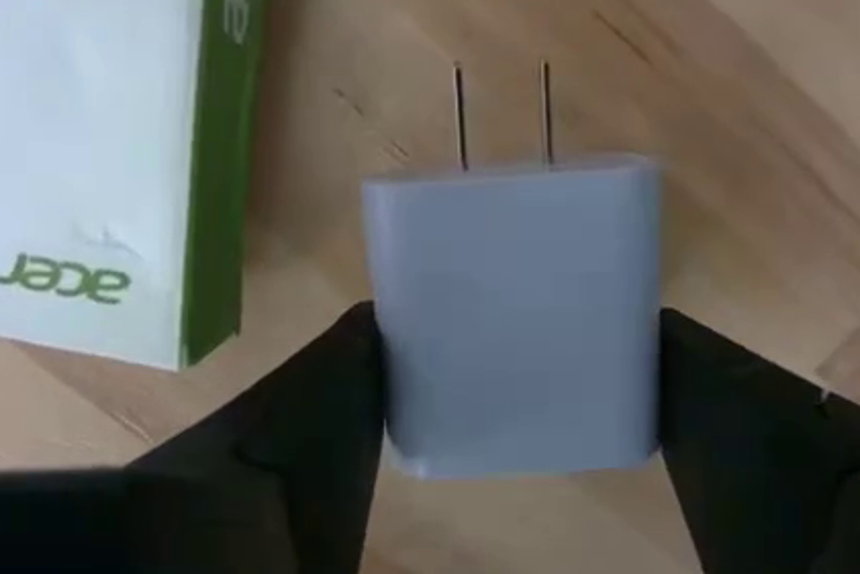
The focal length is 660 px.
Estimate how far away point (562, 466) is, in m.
0.095
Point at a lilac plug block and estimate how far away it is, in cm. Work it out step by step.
Position in the image: (511, 307)
Opposite edges: (509, 165), (528, 473)
Size in pixels = √((528 − 509)² + (473 − 165)²) = 309 px
Physical size ≈ 4.4 cm
Depth = focal length × physical size ÷ size in pixels = 660 × 4.4 ÷ 309 = 9.4 cm
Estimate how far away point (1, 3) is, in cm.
8.8
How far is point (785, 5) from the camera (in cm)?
11.3
